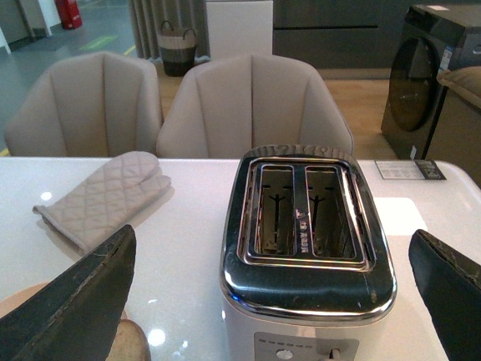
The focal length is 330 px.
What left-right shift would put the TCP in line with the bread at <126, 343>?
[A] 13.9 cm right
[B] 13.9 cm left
[B] 13.9 cm left
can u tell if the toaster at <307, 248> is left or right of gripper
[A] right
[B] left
[A] right
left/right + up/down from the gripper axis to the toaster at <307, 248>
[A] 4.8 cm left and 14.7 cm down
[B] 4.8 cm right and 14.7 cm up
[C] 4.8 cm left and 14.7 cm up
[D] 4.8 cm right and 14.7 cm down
[D] 4.8 cm right and 14.7 cm down
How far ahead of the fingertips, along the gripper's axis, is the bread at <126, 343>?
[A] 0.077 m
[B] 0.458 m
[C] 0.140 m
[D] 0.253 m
[C] 0.140 m
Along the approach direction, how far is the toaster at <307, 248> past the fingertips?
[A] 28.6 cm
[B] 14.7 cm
[B] 14.7 cm
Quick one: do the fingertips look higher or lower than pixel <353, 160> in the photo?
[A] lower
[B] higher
[A] lower
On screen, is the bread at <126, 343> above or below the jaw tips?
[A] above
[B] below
[B] below
